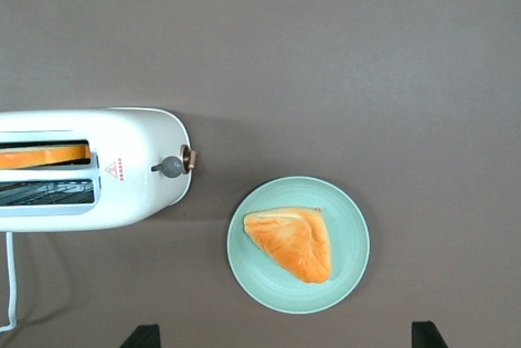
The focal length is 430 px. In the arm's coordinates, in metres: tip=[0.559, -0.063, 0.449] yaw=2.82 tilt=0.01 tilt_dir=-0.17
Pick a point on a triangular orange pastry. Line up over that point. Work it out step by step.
Triangular orange pastry: pixel (291, 233)
Going straight down, the gripper lands at: (314, 169)
Error right in the picture: about -0.032 m
Error up in the picture: about -0.079 m
Picture right, in the arm's axes = (cos(yaw), sin(yaw)) = (cos(2.82), sin(2.82)) = (-0.949, 0.316)
Picture up, in the arm's axes = (-sin(yaw), cos(yaw)) = (-0.316, -0.949)
Move = error right * picture right + error up * picture up = -0.032 * (-0.949, 0.316) + (-0.079) * (-0.316, -0.949) = (0.055, 0.065) m
Goal = tip + move = (0.559, -0.063) + (0.055, 0.065) = (0.614, 0.002) m
Distance to move = sqrt(0.055^2 + 0.065^2) = 0.085 m
Lined up before the move (within 0.02 m)? 0.085 >= 0.02, so no
